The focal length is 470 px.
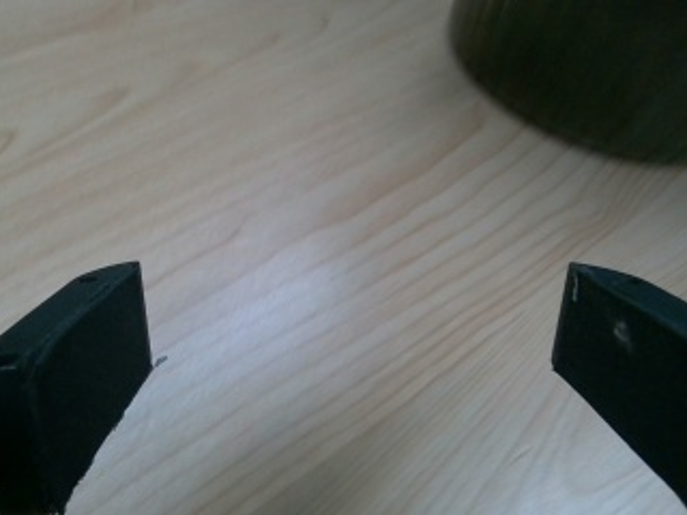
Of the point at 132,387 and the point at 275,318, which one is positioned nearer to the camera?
the point at 132,387

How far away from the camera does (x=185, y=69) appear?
0.215m

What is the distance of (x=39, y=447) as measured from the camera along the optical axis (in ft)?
0.192

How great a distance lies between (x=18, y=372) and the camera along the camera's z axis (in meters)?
0.055

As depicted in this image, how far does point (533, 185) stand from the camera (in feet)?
0.666

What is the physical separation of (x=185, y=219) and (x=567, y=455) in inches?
5.76

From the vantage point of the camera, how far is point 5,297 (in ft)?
0.466

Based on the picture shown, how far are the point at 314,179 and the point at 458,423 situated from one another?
0.104m

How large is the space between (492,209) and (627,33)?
0.085m

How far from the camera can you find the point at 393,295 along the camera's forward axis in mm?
164

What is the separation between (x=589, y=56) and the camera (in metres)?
0.201

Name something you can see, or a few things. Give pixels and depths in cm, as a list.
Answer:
- bin [610, 74]: 20.2 cm

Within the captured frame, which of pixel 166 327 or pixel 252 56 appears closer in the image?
pixel 166 327

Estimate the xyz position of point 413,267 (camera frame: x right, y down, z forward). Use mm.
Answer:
(25, 3, 171)

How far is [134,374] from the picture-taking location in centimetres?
8.5

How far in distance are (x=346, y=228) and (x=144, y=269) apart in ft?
0.243

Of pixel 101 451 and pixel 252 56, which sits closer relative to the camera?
pixel 101 451

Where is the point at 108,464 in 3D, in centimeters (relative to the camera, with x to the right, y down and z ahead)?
(-6.4, 5.6, 12.1)
